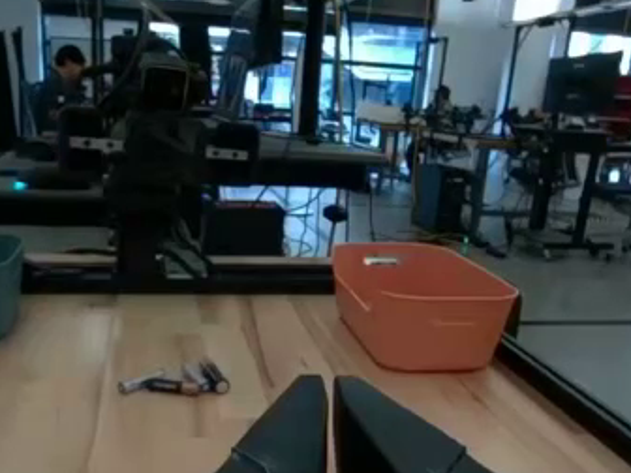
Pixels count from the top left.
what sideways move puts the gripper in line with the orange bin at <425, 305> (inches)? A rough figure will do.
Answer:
right 5 inches
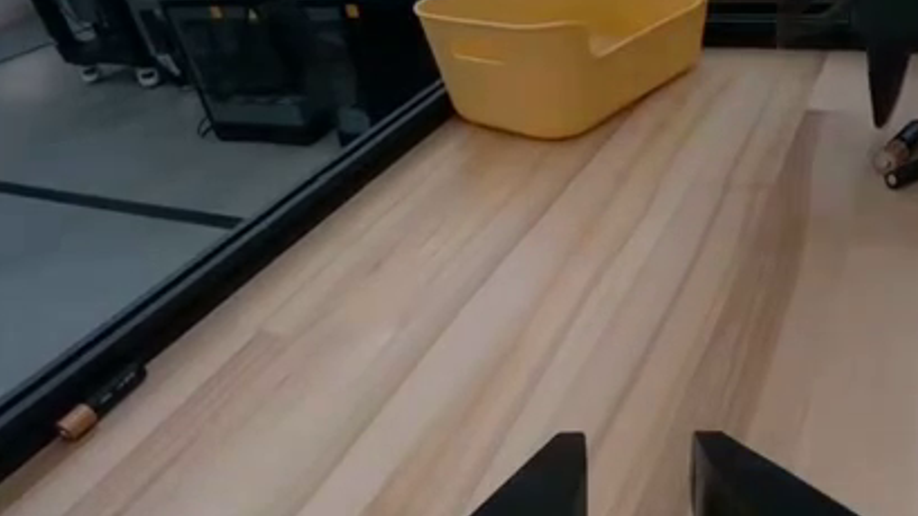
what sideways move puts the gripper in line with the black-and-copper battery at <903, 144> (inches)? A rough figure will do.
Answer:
right 7 inches
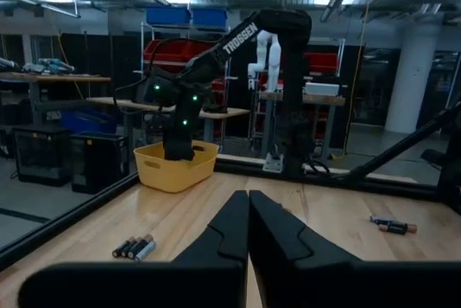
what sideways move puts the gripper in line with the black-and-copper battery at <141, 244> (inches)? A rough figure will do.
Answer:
left 5 inches
